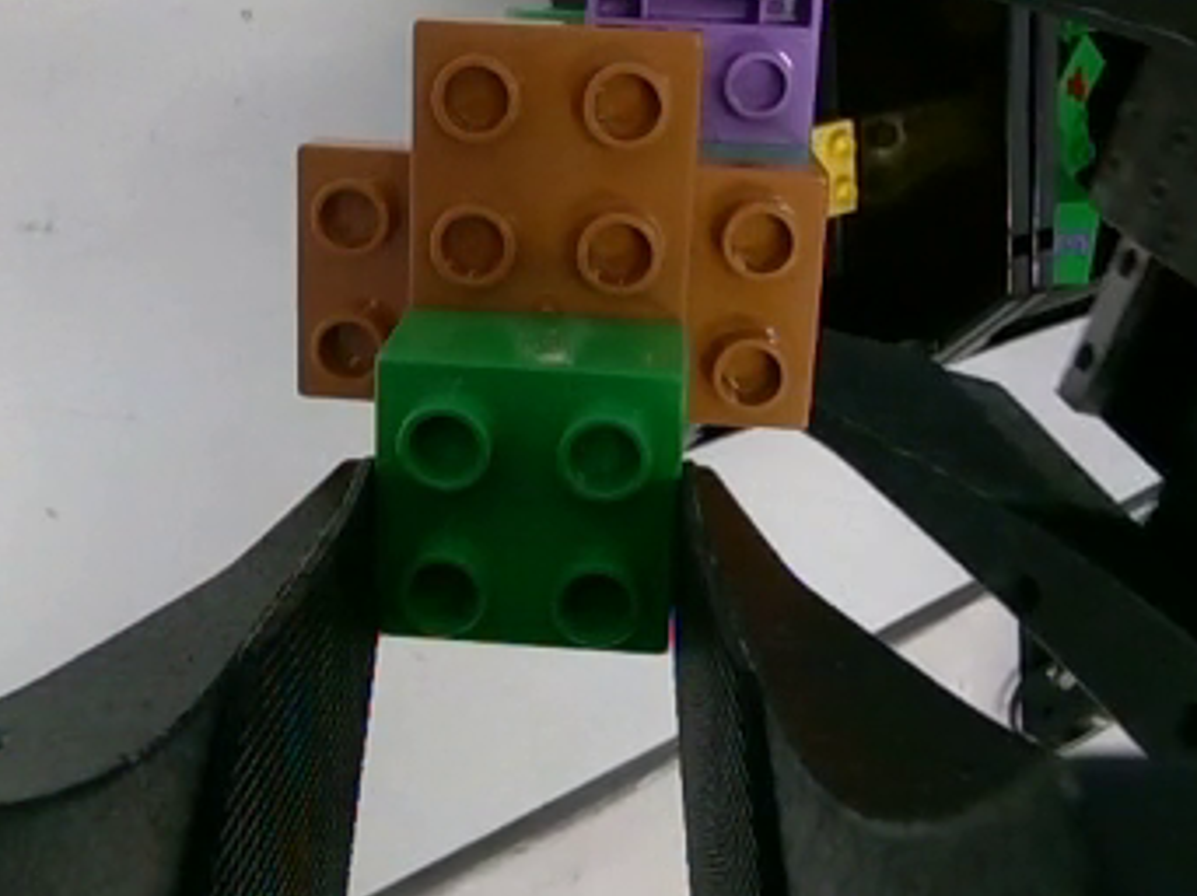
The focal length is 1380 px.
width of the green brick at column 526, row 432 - 3 cm.
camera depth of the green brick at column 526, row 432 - 14 cm.
